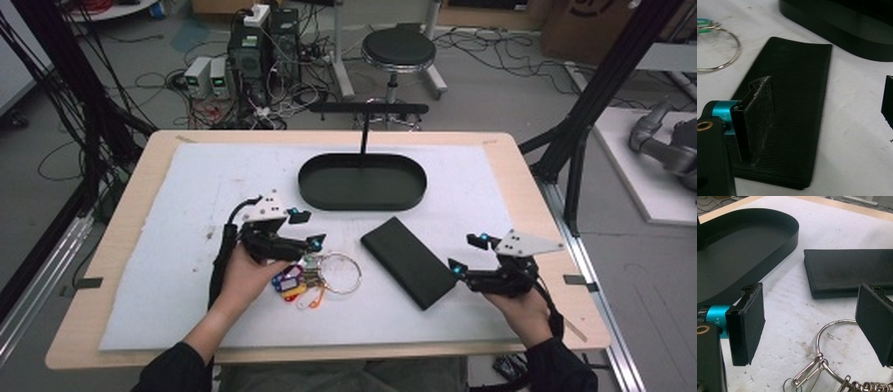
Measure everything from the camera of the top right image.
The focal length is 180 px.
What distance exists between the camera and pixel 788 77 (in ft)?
0.698

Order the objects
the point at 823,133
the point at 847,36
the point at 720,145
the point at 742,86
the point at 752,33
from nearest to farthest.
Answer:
the point at 720,145
the point at 823,133
the point at 742,86
the point at 847,36
the point at 752,33

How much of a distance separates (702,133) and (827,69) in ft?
0.586

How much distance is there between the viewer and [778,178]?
141mm

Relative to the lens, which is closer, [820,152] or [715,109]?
[715,109]

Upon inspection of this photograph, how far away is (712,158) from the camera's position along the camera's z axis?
5.7cm

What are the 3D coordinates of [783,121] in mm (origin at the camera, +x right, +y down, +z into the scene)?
(-10, 23, 175)

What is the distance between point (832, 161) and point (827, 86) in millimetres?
94

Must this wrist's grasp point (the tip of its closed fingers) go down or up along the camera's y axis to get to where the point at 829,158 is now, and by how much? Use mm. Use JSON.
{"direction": "down", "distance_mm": 46}

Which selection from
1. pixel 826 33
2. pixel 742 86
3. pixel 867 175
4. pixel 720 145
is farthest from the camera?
pixel 826 33

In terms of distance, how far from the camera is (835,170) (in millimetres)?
149

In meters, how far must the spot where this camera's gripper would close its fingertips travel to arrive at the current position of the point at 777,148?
0.069

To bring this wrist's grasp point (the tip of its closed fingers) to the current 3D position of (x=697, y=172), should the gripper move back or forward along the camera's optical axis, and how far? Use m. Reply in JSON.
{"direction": "back", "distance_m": 0.059}

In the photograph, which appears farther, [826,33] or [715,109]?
[826,33]

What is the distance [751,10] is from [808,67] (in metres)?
0.227

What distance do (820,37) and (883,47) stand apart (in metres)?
0.107

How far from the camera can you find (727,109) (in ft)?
0.288

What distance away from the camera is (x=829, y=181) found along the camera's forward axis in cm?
14.3

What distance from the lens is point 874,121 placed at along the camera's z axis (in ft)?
0.590

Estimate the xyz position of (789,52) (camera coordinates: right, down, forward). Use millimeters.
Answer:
(-6, -61, 241)

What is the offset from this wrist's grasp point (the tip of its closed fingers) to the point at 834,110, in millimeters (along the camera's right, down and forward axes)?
(23, 5, 81)

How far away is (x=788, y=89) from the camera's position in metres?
0.201

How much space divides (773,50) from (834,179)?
0.578 feet

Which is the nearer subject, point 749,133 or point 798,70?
point 749,133

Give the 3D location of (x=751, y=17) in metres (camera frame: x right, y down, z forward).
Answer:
(-0.081, -0.152, 0.345)

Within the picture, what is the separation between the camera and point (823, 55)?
0.779ft

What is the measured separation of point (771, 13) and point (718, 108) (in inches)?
12.53
